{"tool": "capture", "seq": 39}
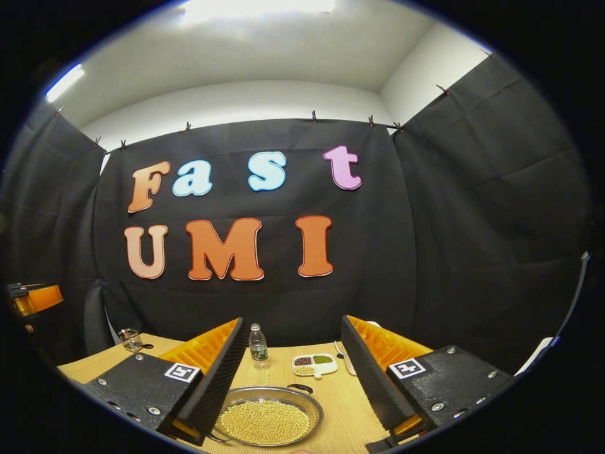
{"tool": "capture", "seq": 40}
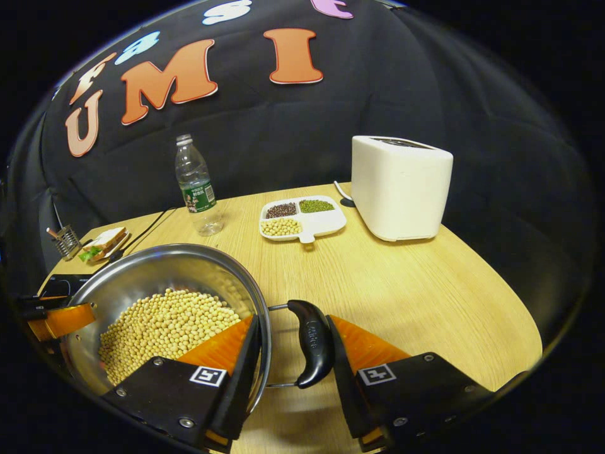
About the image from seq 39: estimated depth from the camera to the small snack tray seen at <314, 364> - 54 centimetres.
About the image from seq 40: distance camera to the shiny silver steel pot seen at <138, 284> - 19 centimetres.
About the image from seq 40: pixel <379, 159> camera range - 24 centimetres.
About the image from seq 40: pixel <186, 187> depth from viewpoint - 31 centimetres.
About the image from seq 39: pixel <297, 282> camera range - 84 centimetres.
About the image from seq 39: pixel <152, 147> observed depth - 80 centimetres.
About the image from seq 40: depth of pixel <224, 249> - 32 centimetres.
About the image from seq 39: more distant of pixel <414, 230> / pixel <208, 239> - Pixel <414, 230>.
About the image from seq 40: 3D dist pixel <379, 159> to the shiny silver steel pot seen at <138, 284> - 36 centimetres.
